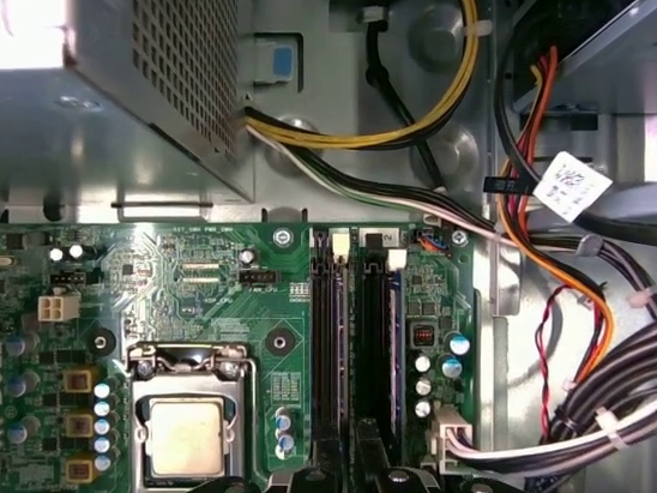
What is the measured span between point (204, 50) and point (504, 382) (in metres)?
0.17

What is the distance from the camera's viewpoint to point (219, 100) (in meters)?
0.14

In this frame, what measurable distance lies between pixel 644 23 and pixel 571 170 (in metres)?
0.05

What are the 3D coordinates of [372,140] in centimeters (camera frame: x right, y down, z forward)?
(1.6, -3.8, 17.4)

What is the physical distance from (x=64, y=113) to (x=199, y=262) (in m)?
0.13

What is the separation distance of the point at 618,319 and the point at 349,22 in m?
0.18

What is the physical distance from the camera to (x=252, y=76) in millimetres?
202

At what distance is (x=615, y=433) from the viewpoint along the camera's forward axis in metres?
0.13

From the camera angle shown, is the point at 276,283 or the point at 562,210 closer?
the point at 562,210

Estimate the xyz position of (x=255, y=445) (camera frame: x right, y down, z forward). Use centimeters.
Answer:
(-3.0, 8.2, 19.2)

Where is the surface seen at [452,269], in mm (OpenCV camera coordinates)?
(51, 9, 198)

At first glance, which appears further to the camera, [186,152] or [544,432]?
[544,432]

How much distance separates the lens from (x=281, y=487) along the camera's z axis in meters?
0.11

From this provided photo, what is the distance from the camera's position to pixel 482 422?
0.660 ft

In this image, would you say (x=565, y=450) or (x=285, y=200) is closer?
(x=565, y=450)

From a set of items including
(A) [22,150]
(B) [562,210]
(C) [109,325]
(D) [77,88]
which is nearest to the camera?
(D) [77,88]

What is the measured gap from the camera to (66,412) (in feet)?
0.63

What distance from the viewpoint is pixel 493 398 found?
0.662 feet

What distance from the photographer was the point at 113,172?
127mm

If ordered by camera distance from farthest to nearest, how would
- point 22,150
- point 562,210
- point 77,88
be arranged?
point 562,210 > point 22,150 > point 77,88

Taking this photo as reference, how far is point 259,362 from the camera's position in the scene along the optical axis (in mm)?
194

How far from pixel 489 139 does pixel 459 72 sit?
0.05 metres

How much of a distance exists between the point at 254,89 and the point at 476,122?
0.317 ft
